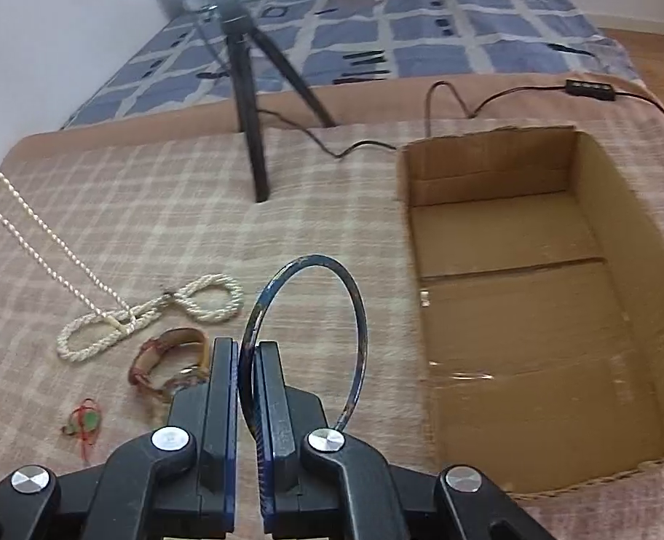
Depth-wise, of point x=186, y=101 and point x=135, y=251, the nearer is point x=135, y=251.
The distance between the lens and point x=572, y=280 is 30 cm.
Between point x=572, y=280 and point x=314, y=318, the distance is 20 cm.
The distance between the camera and point x=113, y=426 comes out to 28 cm.
Point x=550, y=98 lies at roughly 46 cm from the camera.
The straight-line distance between point x=14, y=382 and point x=186, y=101 is 48 cm.
The distance between the camera and point x=314, y=318 comes out to 32 cm.
From where the picture was taken, point x=14, y=382 is about 31 cm away.
